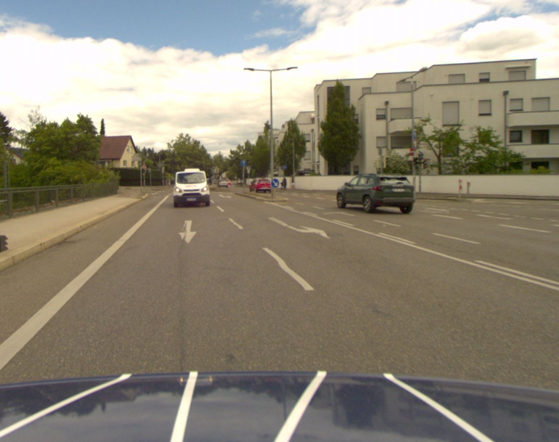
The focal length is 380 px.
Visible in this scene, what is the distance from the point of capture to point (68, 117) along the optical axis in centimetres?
3961

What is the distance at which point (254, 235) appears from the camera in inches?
428

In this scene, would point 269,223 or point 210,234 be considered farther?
point 269,223

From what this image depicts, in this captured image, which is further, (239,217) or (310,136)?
(310,136)

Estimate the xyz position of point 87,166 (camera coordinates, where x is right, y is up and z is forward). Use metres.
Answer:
(-19.73, 5.41, 35.19)

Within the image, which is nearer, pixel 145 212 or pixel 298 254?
pixel 298 254

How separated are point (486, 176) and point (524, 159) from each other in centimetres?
849

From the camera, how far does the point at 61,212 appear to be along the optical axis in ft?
51.9

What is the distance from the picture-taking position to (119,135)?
2644 inches

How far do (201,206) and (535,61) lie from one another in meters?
36.3

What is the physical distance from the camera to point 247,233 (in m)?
11.2

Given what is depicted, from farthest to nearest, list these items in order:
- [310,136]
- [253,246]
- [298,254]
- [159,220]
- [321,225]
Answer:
1. [310,136]
2. [159,220]
3. [321,225]
4. [253,246]
5. [298,254]

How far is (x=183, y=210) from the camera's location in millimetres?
18706

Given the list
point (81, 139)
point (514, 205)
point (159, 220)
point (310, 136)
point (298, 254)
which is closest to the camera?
point (298, 254)

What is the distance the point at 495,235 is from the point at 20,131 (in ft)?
163

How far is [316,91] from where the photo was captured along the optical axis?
49.9 metres

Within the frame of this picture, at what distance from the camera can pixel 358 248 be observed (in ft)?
30.1

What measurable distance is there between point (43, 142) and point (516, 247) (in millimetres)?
41612

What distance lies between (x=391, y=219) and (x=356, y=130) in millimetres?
27731

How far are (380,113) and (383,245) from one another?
34378 millimetres

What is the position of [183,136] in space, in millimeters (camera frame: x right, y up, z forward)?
(-19001, 16308, 70601)

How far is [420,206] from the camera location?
50.4ft

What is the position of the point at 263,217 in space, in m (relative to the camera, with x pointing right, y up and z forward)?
(-0.83, 0.18, 15.67)
